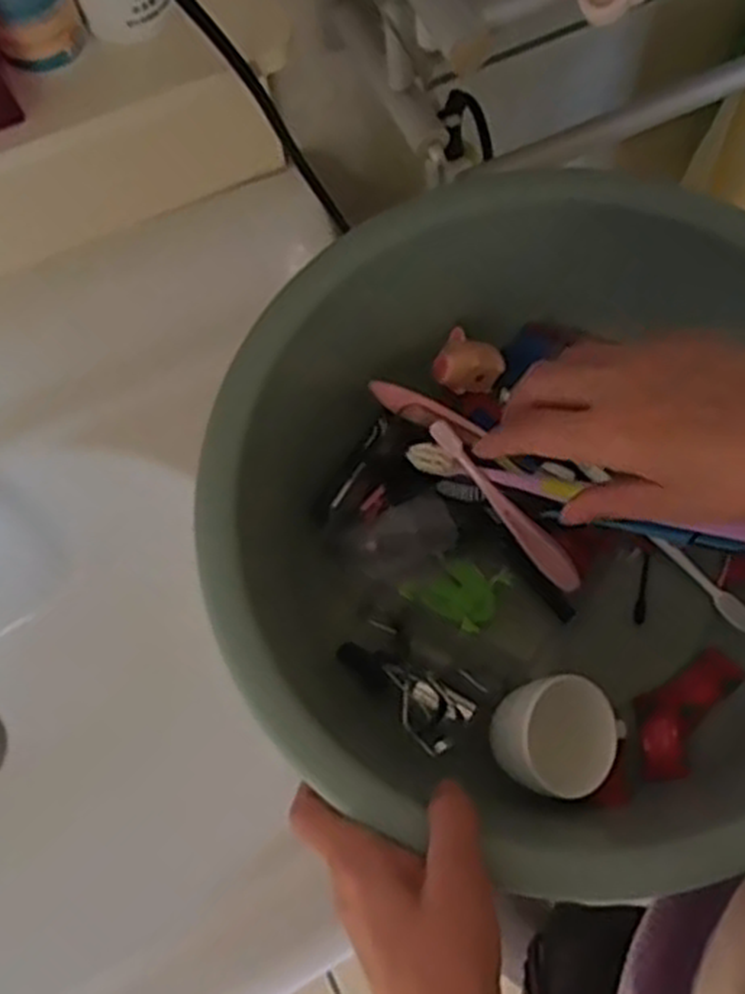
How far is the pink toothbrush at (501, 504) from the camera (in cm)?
49.2
